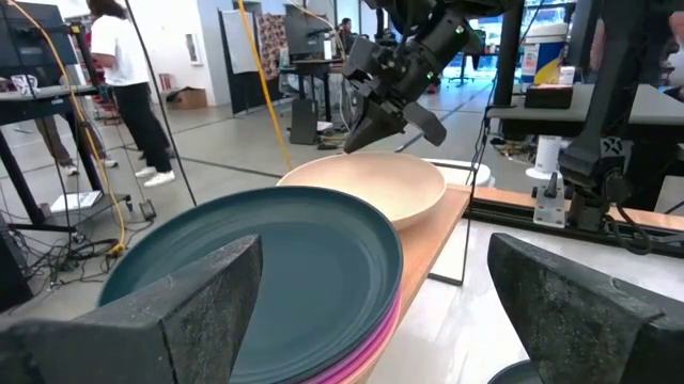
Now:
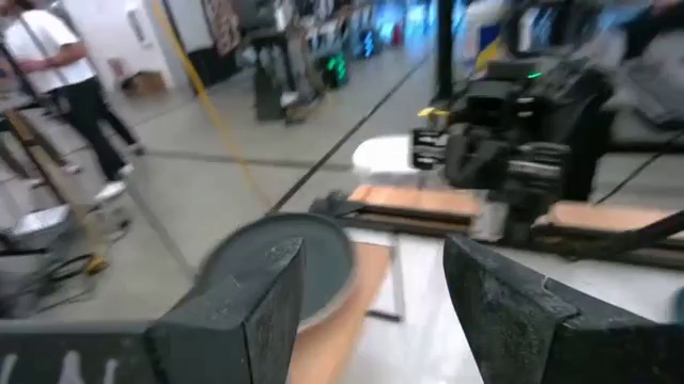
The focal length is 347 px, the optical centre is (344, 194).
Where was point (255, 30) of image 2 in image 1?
[302, 58]
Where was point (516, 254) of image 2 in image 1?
[581, 243]
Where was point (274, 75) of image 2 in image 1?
[313, 101]
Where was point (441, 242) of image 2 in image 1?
[499, 227]
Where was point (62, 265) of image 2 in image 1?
[85, 246]
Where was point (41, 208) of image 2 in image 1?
[76, 191]
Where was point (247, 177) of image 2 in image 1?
hidden
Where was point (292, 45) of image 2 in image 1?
[333, 78]
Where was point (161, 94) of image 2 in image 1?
[202, 109]
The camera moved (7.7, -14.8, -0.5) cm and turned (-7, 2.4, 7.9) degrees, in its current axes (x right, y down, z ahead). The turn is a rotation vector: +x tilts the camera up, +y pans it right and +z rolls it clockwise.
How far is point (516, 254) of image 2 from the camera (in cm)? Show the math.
Match in image 1: (581, 243)
Lens distortion: small
Corrected for the turn = (581, 243) rotated by (7, -2.4, -7.9) degrees = (561, 169)
Parallax in y = 169 - 254 = -85 px
Pixels from centre = 169 - 194 = -25 px
Depth = (focal length × move down - pixels from centre × move ahead) / parallax = (347 × (-14.8) - (-25) × (-0.5)) / (-85) = (-5135.6 - 12.5) / (-85) = -5148.1 / (-85) = 60.6 cm
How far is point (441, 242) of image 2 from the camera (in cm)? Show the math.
Match in image 1: (499, 227)
Lens distortion: small
Corrected for the turn = (499, 227) rotated by (7, -2.4, -7.9) degrees = (482, 164)
Parallax in y = 164 - 242 = -78 px
Pixels from centre = 164 - 194 = -30 px
Depth = (focal length × move down - pixels from centre × move ahead) / parallax = (347 × (-14.8) - (-30) × (-0.5)) / (-78) = (-5135.6 - 15) / (-78) = -5150.6 / (-78) = 66.0 cm
